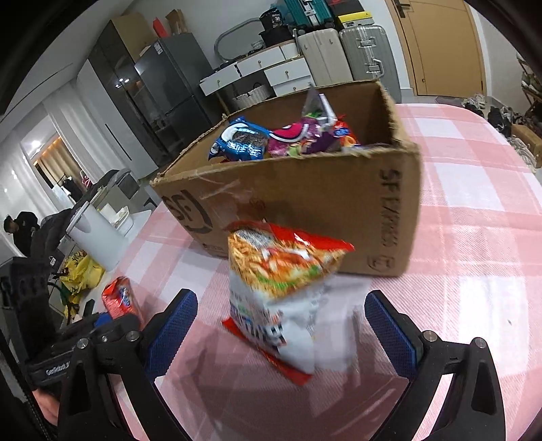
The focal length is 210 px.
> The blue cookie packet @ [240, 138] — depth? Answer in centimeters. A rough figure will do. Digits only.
20
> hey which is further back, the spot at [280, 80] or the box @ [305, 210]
spot at [280, 80]
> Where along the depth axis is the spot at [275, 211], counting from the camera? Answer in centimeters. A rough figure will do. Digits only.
13
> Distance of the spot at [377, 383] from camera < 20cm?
Yes.
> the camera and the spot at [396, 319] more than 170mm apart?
No.
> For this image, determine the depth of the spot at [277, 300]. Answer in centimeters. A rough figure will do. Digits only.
11
